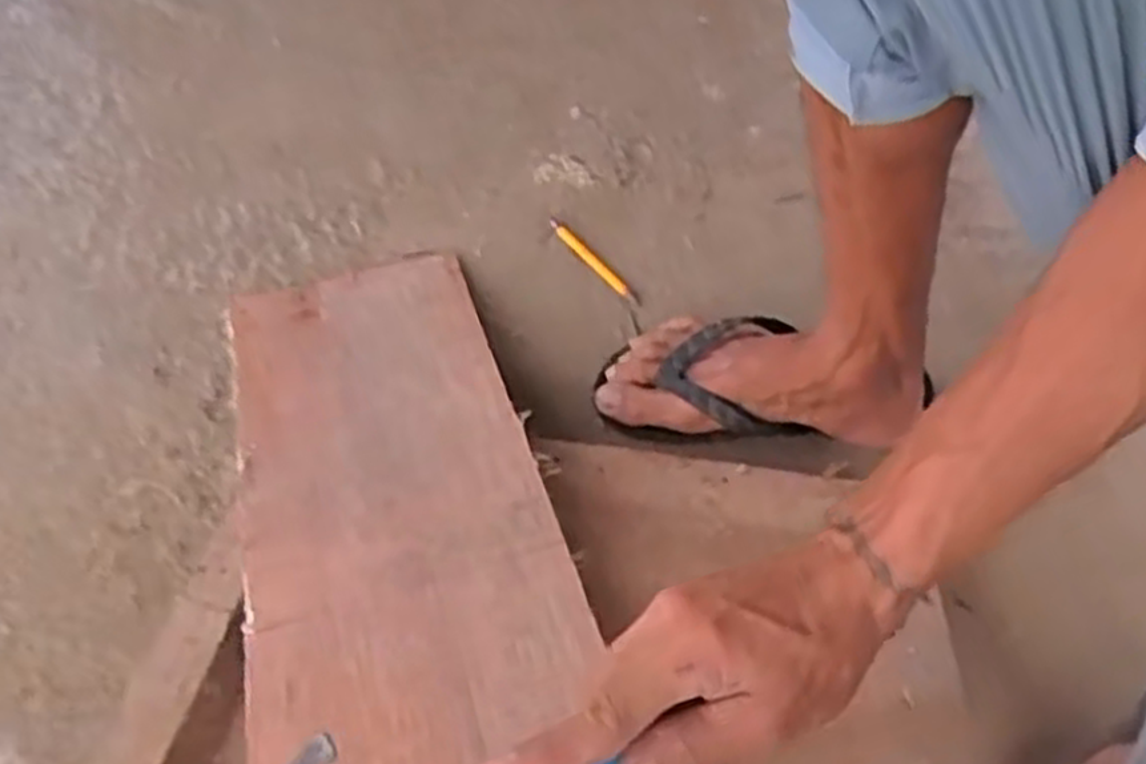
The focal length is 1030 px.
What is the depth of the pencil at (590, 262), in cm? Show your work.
Opposite edges: (551, 219), (637, 304)
Real size across the view ≈ 10.2 cm
Size in pixels = sqrt((637 - 551)^2 + (304 - 219)^2) = 121 px
Distance from the camera = focal length * real size / size in pixels = 1030 * 10.2 / 121 = 86.8 cm
